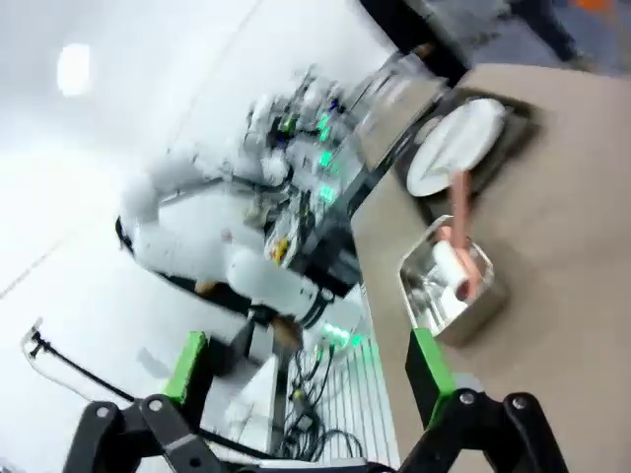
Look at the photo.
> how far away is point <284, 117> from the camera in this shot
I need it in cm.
around 97.7 centimeters
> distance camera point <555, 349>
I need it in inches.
around 11.6 inches
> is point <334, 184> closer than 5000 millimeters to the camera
yes
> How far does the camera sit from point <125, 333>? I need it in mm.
around 2301 millimeters
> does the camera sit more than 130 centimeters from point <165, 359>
yes
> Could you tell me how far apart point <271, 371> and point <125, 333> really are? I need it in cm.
around 163.7 centimeters
